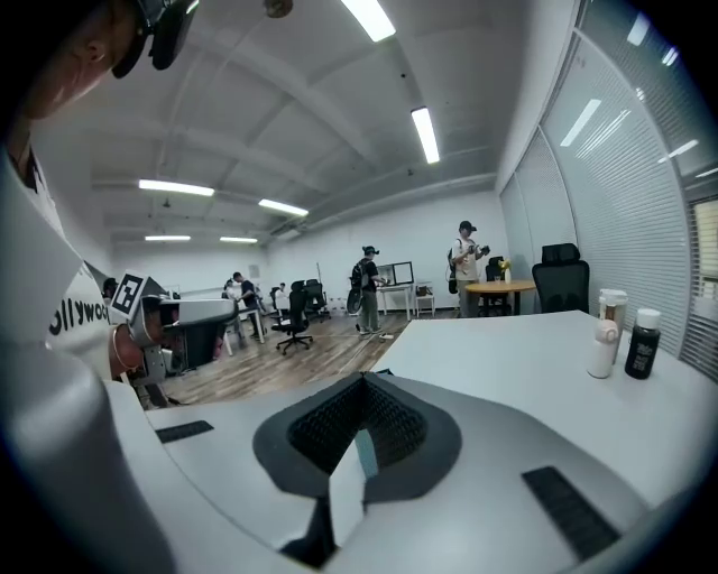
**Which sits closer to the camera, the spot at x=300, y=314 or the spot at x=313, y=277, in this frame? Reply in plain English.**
It's the spot at x=300, y=314.

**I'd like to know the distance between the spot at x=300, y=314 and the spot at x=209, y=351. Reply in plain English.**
They're about 2.50m apart.

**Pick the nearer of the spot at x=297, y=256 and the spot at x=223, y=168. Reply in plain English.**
Closer: the spot at x=223, y=168

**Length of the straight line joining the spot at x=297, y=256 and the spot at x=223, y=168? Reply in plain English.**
Just about 3.49m.

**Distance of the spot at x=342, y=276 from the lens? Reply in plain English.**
4.77m.

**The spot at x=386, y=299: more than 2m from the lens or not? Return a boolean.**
true

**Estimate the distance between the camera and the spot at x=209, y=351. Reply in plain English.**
It's 0.18m away.

